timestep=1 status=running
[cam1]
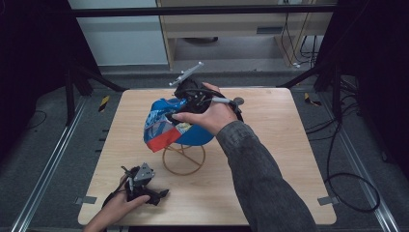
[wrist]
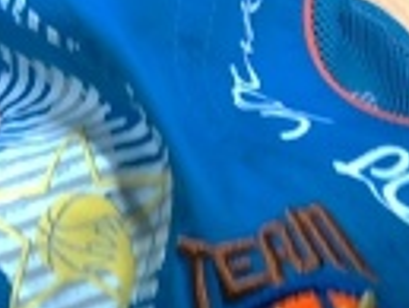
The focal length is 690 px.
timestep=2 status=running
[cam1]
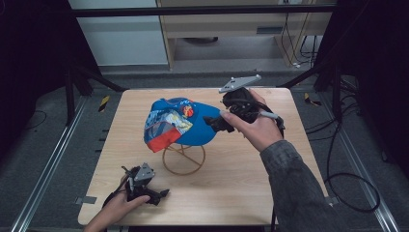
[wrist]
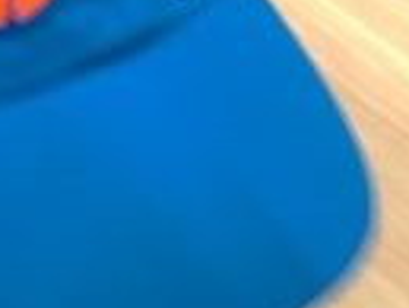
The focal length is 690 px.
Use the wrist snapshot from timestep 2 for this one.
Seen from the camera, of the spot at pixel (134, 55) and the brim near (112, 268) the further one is the spot at pixel (134, 55).
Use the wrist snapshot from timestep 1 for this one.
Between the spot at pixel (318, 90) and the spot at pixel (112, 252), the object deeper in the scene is the spot at pixel (318, 90).
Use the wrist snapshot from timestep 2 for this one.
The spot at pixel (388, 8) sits 20.3 in from the camera.
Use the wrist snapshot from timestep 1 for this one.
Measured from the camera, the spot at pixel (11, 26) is 4.8 in away.
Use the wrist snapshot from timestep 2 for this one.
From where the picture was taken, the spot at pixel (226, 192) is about 5.9 in away.
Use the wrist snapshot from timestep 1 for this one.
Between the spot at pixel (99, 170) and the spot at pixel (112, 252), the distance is 0.6 in.
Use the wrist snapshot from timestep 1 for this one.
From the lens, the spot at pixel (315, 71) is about 6.2 in away.
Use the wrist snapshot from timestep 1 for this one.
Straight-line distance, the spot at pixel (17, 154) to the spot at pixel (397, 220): 2.6 in.
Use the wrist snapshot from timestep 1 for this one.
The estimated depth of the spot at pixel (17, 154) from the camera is 4.9 in.
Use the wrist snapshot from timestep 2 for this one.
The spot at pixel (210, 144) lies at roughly 6.1 in from the camera.
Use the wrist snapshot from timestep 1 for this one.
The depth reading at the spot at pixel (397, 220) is 4.5 in.
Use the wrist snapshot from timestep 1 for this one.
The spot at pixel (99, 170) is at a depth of 4.8 in.
